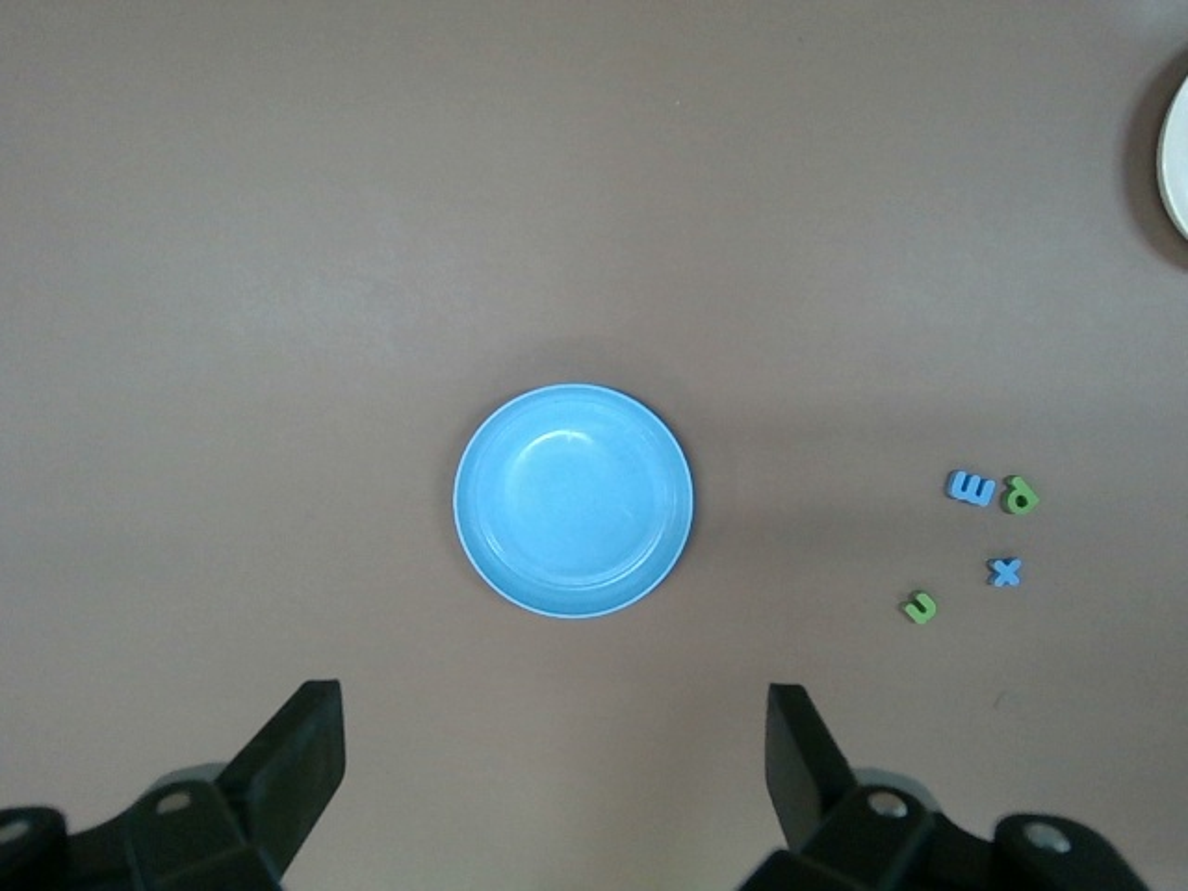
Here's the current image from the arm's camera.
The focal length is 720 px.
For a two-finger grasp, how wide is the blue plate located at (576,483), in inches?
7.8 inches wide.
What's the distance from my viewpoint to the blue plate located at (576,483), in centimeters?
61.9 centimeters or so.
